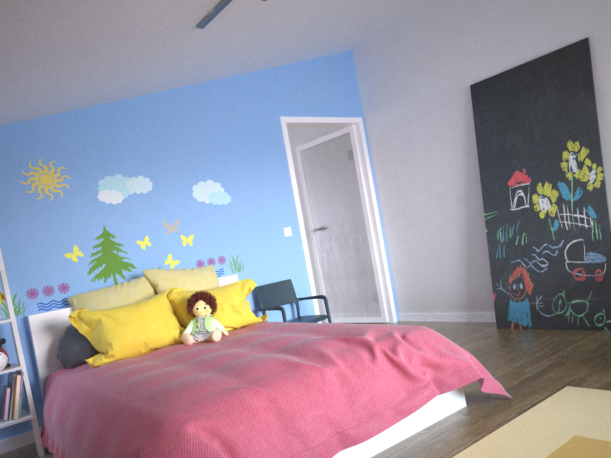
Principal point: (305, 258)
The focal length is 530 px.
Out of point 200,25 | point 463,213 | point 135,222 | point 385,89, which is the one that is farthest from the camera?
point 385,89

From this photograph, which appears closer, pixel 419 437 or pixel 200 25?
pixel 419 437

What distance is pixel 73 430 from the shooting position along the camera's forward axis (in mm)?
2516

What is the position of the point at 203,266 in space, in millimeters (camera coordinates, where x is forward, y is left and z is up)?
(4207, 810, -70)

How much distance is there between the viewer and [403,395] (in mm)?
2296

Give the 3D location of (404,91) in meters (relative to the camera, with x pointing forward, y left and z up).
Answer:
(4.97, -0.93, 1.57)

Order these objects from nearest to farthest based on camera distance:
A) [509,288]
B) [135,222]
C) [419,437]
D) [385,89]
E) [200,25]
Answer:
1. [419,437]
2. [200,25]
3. [135,222]
4. [509,288]
5. [385,89]

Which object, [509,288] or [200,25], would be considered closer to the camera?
[200,25]

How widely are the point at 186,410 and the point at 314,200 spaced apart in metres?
4.30

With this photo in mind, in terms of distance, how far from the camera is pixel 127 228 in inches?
152

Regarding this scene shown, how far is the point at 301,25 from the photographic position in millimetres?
3751

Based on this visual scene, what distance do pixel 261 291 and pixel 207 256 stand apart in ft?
1.79

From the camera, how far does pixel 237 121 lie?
4.51 m

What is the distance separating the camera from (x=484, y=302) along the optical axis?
464cm

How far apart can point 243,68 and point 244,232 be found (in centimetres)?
136

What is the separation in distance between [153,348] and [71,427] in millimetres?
743

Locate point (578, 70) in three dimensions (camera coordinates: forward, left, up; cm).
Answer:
(369, -191, 131)

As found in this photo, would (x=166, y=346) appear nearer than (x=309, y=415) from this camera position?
No

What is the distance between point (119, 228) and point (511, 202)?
2.99 metres

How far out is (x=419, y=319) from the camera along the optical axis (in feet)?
17.2

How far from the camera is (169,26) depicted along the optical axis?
278 cm

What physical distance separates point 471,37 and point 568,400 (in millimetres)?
3106

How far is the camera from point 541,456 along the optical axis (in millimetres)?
1987
